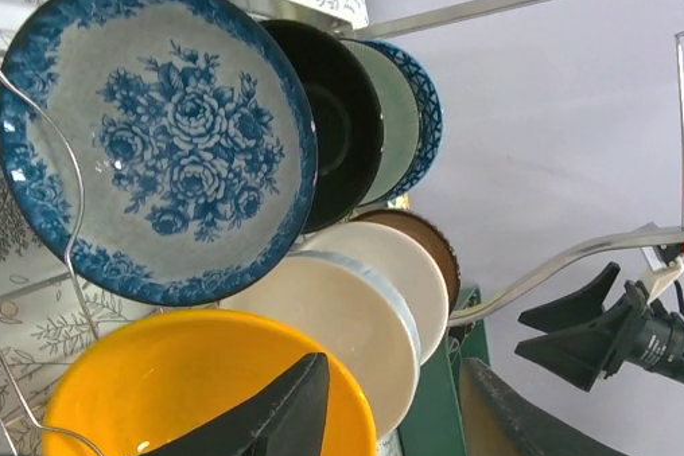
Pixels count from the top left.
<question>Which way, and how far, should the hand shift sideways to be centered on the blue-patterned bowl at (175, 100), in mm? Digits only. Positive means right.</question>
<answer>-94</answer>
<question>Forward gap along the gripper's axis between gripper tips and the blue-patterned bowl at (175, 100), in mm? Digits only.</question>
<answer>128</answer>
